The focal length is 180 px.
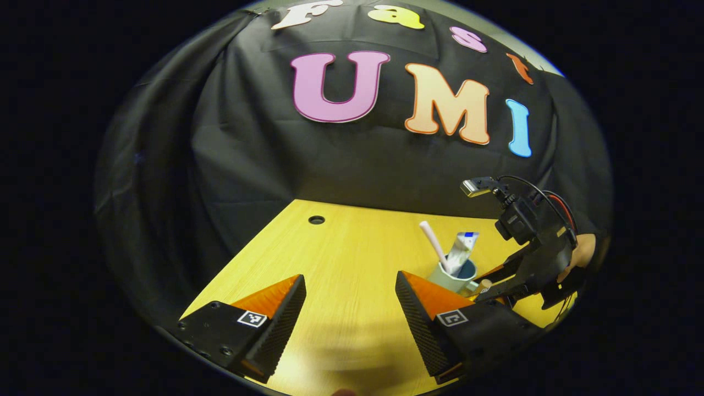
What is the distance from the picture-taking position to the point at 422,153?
55.8 centimetres

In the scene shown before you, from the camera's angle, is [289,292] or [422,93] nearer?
[289,292]

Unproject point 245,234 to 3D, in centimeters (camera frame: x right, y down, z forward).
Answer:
(-47.9, 17.7, 68.0)

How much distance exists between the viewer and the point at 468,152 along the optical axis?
536 millimetres

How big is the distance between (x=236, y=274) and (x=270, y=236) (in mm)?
171

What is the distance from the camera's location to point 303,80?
0.433 metres

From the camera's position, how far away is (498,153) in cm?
51.5

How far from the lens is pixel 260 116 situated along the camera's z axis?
491mm

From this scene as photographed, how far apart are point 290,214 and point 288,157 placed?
0.232 m

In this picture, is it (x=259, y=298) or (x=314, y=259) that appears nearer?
(x=259, y=298)

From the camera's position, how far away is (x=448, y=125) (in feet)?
1.631

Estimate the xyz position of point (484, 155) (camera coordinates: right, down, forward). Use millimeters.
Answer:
(528, -199, 531)

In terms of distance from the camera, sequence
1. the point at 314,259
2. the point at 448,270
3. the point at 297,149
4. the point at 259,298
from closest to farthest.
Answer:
the point at 259,298
the point at 448,270
the point at 314,259
the point at 297,149

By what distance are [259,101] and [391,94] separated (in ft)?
1.465

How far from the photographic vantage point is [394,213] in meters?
0.679

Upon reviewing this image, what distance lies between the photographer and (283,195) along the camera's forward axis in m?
0.652

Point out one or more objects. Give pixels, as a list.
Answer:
- cup (448, 278)

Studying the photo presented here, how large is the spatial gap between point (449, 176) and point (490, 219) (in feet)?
1.286
